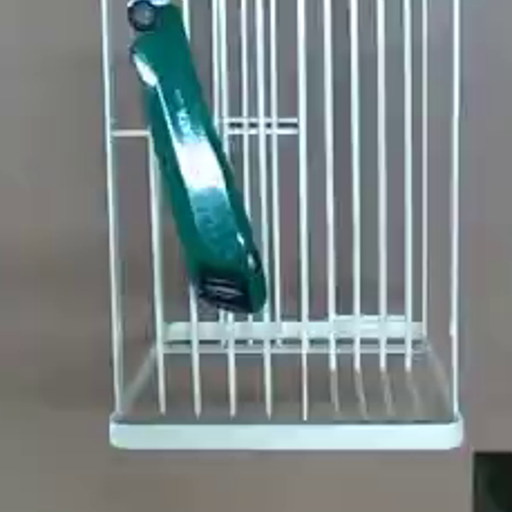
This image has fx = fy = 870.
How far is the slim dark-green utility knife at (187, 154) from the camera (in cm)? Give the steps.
Actual size ≈ 3.1 cm
Opposite edges: (160, 163), (220, 145)
Size in pixels = sqrt((220 - 160)^2 + (163 - 145)^2) = 63 px
Depth = focal length * actual size / size in pixels = 870 * 3.1 / 63 = 42.8 cm
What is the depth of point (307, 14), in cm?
58.4
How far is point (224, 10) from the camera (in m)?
0.58
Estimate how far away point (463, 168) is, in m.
0.59
